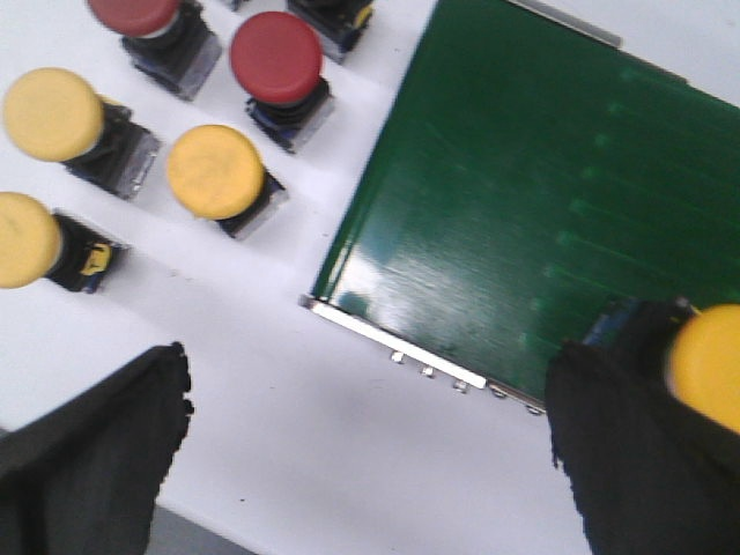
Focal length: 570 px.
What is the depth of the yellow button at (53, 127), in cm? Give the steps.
Real size ≈ 3.7 cm
Endpoints: (53, 68), (53, 161)
Size in the image = 161 - 68 = 93 px
Depth = focal length · real size / size in the image = 570 · 3.7 / 93 = 22.7 cm
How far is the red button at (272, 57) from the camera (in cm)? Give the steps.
Real size ≈ 3.7 cm
Endpoints: (230, 57), (322, 57)
Size in the image = 322 - 230 = 92 px
Depth = focal length · real size / size in the image = 570 · 3.7 / 92 = 22.9 cm
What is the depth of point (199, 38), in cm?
27.7
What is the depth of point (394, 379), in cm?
29.7
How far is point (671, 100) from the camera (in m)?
0.242
